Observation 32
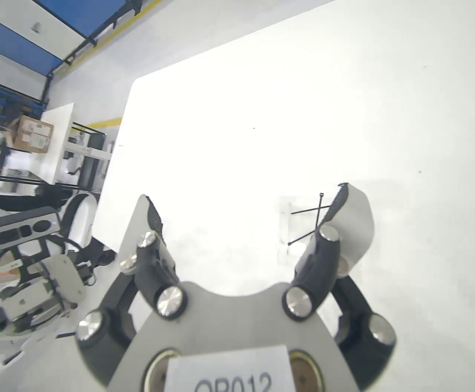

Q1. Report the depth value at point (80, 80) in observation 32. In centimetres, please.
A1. About 260.5 centimetres

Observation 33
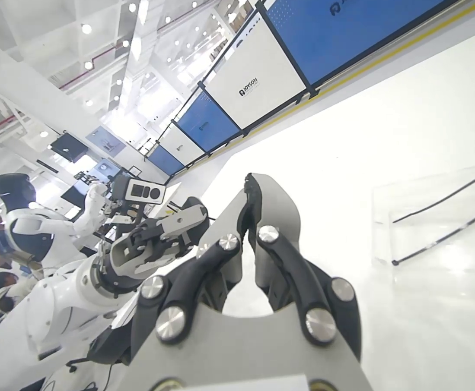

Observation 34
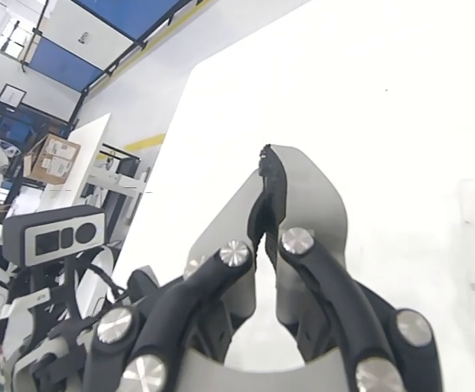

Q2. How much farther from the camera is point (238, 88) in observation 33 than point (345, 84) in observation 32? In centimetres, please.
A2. 206.3 centimetres

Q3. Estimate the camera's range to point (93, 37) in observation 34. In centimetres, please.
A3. About 364.4 centimetres

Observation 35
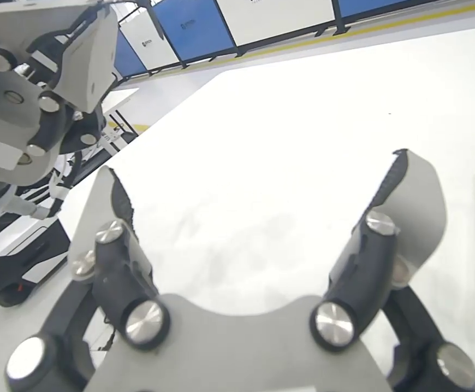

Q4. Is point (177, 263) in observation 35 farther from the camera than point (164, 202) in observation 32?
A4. No

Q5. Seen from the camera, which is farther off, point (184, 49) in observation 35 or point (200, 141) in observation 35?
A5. Point (184, 49) in observation 35

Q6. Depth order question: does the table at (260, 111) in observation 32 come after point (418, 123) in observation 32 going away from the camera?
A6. Yes

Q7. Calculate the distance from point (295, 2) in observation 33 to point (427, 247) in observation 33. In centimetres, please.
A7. About 201.2 centimetres

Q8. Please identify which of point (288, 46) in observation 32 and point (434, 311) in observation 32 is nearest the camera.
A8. Point (434, 311) in observation 32

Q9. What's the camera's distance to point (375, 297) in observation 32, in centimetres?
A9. About 19.9 centimetres

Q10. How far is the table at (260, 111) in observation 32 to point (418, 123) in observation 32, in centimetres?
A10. About 23.5 centimetres

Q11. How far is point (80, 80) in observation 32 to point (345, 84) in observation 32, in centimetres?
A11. About 396.3 centimetres

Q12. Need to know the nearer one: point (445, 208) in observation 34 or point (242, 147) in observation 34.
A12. Point (445, 208) in observation 34

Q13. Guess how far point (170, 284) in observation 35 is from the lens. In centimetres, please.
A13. About 29.1 centimetres

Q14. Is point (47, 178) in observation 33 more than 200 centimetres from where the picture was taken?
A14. Yes

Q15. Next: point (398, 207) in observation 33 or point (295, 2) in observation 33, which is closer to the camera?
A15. Point (398, 207) in observation 33

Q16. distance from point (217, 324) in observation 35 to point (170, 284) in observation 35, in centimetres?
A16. About 24.4 centimetres

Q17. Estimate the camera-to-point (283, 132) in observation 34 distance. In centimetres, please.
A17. About 42.8 centimetres

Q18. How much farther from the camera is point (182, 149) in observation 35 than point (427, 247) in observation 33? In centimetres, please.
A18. 30.6 centimetres

